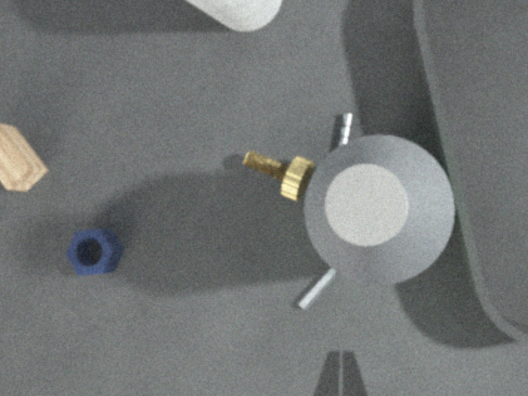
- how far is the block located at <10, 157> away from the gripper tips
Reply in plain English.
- Roughly 37.1 centimetres.
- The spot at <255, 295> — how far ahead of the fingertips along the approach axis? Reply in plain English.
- 24.5 centimetres ahead.
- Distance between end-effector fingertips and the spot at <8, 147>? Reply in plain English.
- About 37.4 centimetres straight-line.
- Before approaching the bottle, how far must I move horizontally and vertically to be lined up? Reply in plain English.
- 1.3 centimetres to the right and 1.8 centimetres up.
